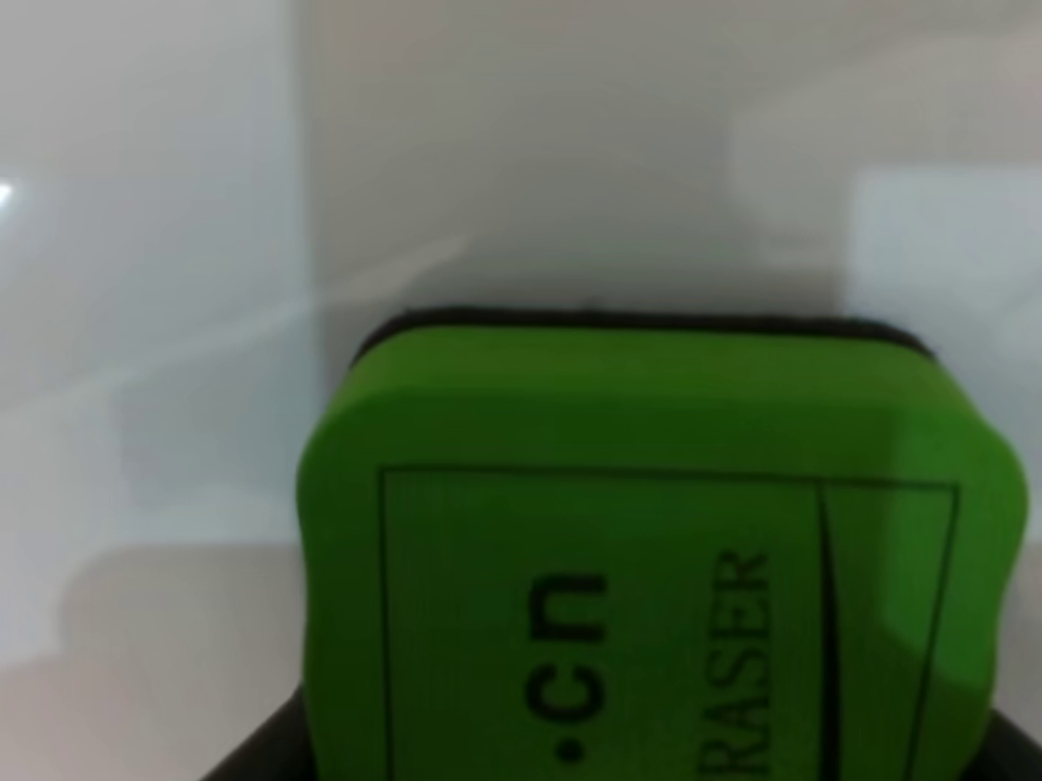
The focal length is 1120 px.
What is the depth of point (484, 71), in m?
0.09
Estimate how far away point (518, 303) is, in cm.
10.2
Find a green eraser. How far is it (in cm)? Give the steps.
Location: (654, 589)
Opposite edges: (309, 602), (1000, 602)
Apparent size = 1000 - 309 = 691 px
Actual size ~ 5.4 cm
Distance = focal length * actual size / apparent size = 1120 * 5.4 / 691 = 8.8 cm
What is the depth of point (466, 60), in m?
0.09
